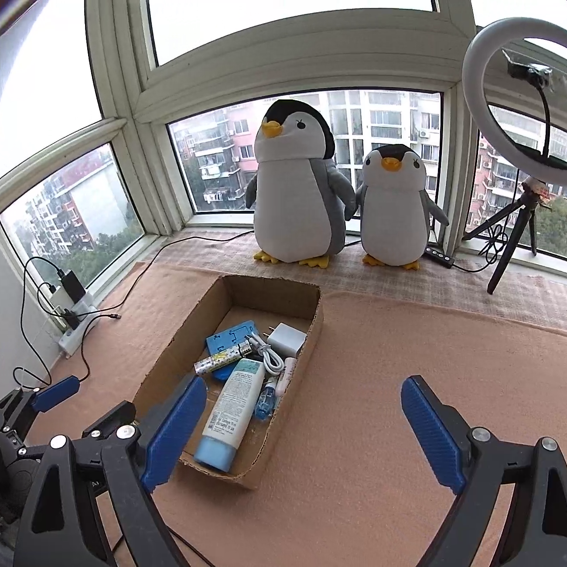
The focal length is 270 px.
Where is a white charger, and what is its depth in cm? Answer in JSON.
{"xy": [285, 339], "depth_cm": 34.1}
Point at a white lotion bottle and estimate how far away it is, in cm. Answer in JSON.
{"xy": [232, 412], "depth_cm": 27.0}
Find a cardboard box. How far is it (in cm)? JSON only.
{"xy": [234, 300], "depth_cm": 42.8}
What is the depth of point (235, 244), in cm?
59.3
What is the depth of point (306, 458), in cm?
25.8
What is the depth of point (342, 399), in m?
0.305
